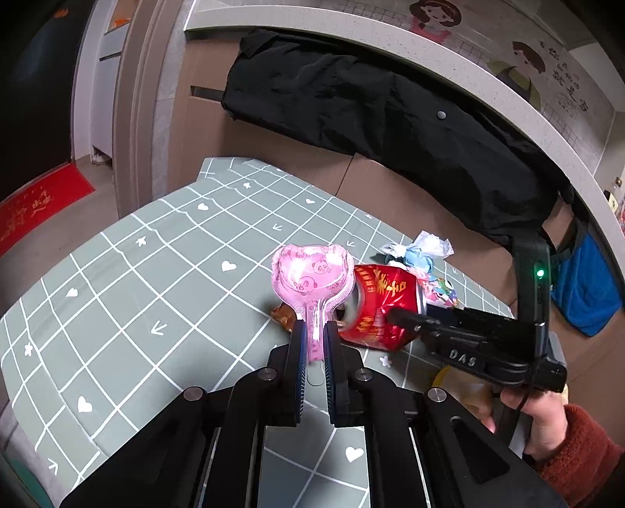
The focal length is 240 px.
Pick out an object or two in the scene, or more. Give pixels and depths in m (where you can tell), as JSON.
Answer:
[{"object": "pink heart-shaped plastic wrapper", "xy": [310, 279], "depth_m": 0.135}, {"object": "green grid tablecloth", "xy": [129, 281], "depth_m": 0.177}, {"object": "counter", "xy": [390, 39]}]

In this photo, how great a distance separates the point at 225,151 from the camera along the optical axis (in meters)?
0.474

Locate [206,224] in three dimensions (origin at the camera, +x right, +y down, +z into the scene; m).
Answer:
(-0.129, -0.048, 0.269)

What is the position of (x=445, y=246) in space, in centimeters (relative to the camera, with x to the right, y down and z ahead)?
(20.0, -2.6, 32.5)

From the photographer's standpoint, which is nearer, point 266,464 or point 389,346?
point 266,464

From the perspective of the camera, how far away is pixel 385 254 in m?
0.340

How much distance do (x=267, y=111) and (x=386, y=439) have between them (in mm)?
439

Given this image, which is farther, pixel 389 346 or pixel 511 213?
pixel 511 213

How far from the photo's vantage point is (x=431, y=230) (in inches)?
15.42

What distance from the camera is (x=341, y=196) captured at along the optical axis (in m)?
0.431

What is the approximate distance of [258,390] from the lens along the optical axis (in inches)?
2.78

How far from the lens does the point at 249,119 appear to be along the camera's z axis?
36.8 centimetres

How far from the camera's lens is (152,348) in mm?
148

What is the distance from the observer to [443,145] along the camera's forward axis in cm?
28.3

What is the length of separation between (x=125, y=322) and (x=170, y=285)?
58mm

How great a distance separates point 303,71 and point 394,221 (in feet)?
1.022

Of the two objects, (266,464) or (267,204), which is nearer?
(266,464)

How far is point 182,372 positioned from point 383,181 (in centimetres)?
39.3
